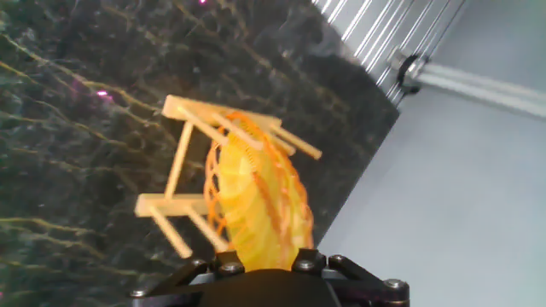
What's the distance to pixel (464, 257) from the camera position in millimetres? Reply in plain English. Close to 598 mm.
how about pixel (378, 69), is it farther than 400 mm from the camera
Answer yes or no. Yes.
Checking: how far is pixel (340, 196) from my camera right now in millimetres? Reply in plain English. Roughly 613 mm.
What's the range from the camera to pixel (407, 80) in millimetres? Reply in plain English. Close to 645 mm.
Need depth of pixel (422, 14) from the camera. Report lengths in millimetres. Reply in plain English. The camera is 633 mm from pixel (422, 14).
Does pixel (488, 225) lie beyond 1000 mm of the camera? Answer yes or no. No.
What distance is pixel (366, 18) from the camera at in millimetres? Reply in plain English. The depth is 570 mm.
